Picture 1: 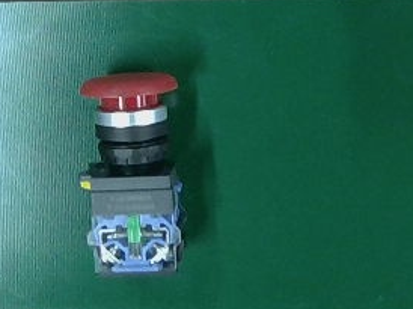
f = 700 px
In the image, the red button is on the left.
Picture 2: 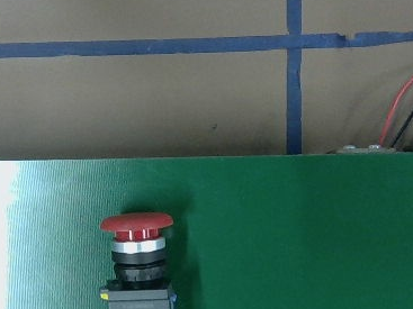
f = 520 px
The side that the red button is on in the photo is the left.
